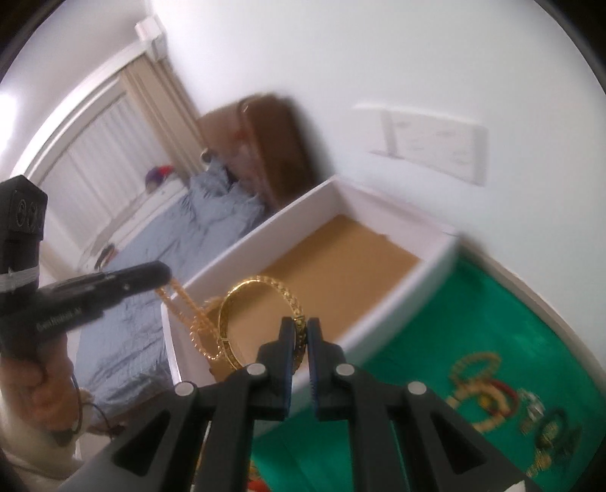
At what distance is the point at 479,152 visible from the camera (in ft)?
0.69

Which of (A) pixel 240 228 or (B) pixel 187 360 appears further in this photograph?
(A) pixel 240 228

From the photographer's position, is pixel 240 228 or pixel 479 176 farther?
pixel 240 228

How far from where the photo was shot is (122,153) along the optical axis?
7.713ft

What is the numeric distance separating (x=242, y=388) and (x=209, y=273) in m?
0.42

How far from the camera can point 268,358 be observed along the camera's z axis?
8.7 cm

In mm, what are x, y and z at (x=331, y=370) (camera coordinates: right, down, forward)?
(12, 42, 80)

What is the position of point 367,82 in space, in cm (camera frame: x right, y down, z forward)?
(11.3, -29.3, 29.3)

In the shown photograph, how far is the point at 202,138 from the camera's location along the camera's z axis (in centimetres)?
236.7

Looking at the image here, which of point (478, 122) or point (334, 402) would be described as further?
point (478, 122)

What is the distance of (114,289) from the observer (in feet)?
0.38

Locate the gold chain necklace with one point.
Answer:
[189,323]

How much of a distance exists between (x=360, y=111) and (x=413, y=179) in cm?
15.9

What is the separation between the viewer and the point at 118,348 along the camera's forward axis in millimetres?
976

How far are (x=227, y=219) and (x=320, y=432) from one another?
1.00m

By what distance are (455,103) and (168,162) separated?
354.1 centimetres

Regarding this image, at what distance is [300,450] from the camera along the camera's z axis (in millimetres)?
254

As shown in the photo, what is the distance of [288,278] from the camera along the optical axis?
48.1 cm
